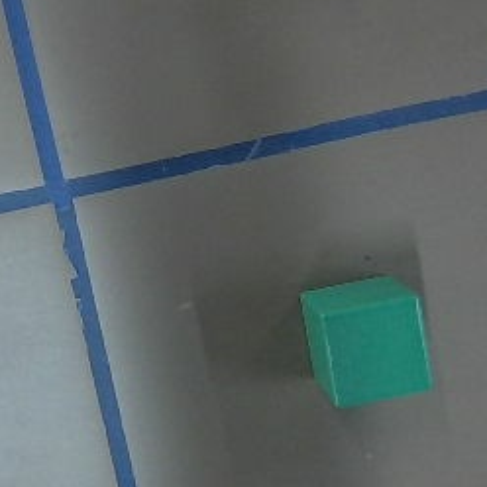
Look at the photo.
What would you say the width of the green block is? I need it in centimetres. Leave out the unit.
5.6
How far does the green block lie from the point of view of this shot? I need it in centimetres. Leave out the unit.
44.5
